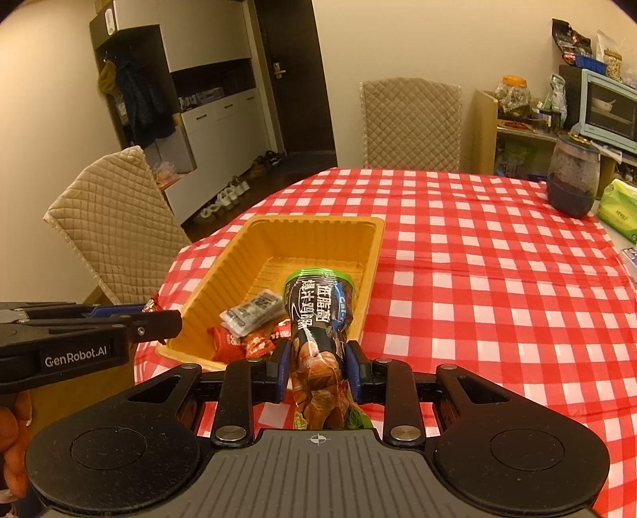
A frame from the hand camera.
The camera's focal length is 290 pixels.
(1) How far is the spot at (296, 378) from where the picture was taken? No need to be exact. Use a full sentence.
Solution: From the lens, the spot at (296, 378) is about 13 cm away.
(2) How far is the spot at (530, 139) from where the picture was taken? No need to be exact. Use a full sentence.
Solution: From the lens, the spot at (530, 139) is about 107 cm away.
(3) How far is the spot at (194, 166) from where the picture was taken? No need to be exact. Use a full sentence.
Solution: From the lens, the spot at (194, 166) is about 216 cm away.
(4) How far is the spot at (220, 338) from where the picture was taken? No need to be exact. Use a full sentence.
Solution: From the lens, the spot at (220, 338) is about 33 cm away.
